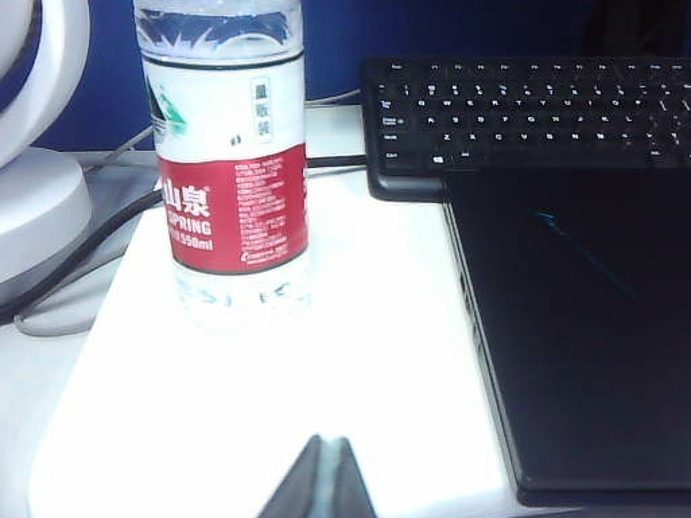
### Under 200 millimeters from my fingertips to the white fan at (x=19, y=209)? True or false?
false

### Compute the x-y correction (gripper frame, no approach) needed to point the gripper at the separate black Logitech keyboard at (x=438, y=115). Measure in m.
Shift 0.043 meters right and 0.088 meters down.

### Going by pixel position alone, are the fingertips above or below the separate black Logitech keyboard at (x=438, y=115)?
In the image, the fingertips are below the separate black Logitech keyboard at (x=438, y=115).

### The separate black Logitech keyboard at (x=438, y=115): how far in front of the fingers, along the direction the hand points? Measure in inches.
Approx. 14.4 inches.

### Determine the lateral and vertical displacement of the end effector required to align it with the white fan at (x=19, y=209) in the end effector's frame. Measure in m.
It's 0.224 meters left and 0.113 meters down in the gripper's frame.

